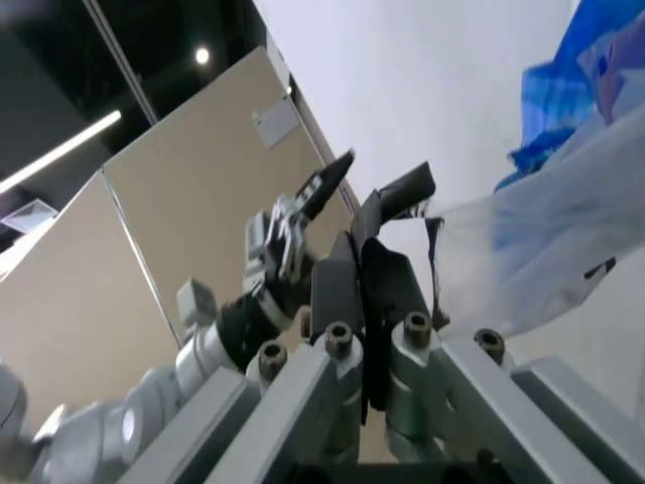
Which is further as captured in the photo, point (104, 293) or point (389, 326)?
point (104, 293)

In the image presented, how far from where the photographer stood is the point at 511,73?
419mm

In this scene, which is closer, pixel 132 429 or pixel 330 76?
pixel 132 429

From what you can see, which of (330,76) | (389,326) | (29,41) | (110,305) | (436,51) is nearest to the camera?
(389,326)

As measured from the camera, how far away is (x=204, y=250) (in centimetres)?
215.5

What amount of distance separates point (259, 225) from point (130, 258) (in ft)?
7.06

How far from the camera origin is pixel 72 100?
3.50 m

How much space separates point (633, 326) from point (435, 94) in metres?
0.36

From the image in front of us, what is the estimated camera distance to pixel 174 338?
2.13 m

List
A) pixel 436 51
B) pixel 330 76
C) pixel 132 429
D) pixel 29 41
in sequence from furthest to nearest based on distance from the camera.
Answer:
pixel 29 41, pixel 330 76, pixel 436 51, pixel 132 429

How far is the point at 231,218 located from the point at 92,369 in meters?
1.16

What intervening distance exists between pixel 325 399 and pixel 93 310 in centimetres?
256.1

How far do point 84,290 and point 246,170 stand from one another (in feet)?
4.03

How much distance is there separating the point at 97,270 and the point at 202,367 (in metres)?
2.28

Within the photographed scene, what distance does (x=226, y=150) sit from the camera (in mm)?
2216

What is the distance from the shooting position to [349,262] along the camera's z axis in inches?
4.67

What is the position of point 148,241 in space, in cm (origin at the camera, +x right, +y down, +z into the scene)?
(-112.1, -1.6, 215.2)

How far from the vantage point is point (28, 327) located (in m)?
2.13

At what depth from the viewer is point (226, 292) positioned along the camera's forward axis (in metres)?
2.13

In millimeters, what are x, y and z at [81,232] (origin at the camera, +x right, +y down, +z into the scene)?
(-1597, -62, 2182)

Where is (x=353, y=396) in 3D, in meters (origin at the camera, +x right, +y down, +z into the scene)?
(0.009, 0.031, 0.088)

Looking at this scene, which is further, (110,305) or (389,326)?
(110,305)

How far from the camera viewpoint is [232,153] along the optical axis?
87.23 inches
